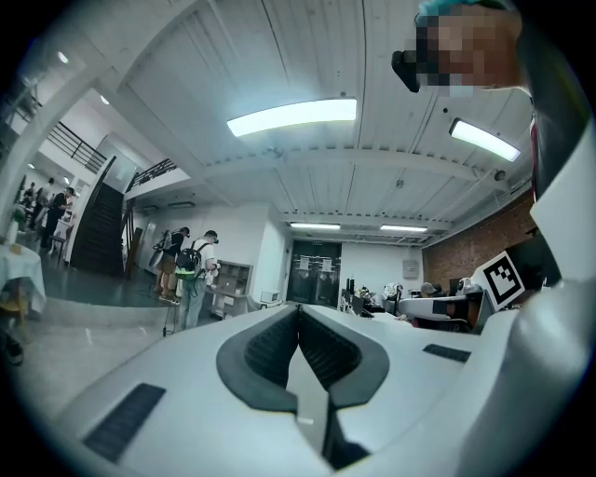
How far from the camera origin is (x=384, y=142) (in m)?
1.545

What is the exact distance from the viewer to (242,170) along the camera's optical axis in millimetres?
2186

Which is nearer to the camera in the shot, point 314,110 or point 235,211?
point 314,110

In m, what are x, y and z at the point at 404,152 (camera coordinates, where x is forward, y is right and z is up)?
(1.597, 1.586, 1.249)

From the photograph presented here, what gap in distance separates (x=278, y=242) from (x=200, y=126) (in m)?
3.336

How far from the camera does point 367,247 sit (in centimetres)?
509.5

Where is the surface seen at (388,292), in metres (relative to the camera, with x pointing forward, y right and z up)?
(2.909, 2.197, -1.323)

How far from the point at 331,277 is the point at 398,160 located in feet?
14.379

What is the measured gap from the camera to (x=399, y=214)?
329.8 cm

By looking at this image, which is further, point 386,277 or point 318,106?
point 386,277

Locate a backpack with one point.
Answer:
(194,265)

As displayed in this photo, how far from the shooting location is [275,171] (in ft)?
8.064

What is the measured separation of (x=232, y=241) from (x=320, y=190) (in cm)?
237.4

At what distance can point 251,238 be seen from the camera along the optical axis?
318.8 cm

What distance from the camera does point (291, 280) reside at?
538.2 cm

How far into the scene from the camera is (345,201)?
10.371 ft

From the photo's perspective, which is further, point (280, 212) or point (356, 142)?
point (280, 212)

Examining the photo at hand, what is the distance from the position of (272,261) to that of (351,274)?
300.4 cm
